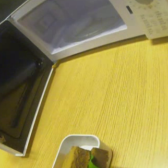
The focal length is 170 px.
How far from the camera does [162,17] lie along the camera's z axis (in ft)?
0.994

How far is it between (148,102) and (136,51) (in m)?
0.178

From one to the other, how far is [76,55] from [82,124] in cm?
31.0

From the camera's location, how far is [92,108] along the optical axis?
349mm

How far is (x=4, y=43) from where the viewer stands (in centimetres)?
39.2

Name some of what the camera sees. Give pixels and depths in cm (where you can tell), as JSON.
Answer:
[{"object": "white tray", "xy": [61, 163]}, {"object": "microwave", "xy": [100, 3], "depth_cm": 35.9}]

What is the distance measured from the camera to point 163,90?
11.16 inches

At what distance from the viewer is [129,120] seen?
0.906 ft

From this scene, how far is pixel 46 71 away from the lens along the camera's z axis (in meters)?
0.524

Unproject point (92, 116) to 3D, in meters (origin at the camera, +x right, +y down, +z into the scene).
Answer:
(0.016, 0.072, 0.332)

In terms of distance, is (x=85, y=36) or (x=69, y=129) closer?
(x=69, y=129)

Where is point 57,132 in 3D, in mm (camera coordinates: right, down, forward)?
(-59, 122, 356)

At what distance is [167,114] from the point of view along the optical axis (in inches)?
9.59

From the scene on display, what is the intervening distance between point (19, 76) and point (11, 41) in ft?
0.372

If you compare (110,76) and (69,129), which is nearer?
(69,129)

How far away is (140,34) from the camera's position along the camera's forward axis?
387 millimetres

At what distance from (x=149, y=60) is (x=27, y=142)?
0.351 m

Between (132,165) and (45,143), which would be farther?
(45,143)
